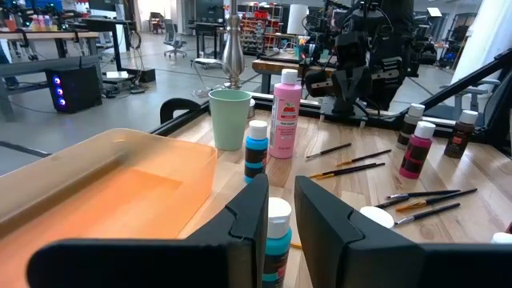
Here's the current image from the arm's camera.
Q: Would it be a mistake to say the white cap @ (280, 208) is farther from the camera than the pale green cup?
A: yes
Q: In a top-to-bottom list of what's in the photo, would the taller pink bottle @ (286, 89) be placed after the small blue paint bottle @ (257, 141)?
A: no
